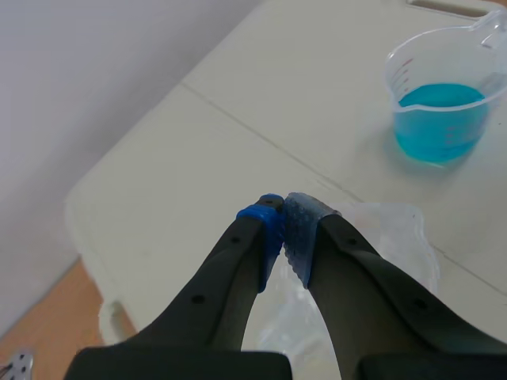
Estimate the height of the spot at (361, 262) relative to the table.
~20.8 cm

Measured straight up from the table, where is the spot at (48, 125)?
~2.8 cm

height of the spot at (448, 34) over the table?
~7.8 cm

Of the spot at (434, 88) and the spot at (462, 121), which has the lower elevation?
The spot at (434, 88)

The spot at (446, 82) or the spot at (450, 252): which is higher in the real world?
The spot at (446, 82)

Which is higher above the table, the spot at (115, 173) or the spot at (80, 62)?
The spot at (80, 62)

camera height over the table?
~29.1 cm

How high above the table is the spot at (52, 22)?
~13.0 cm

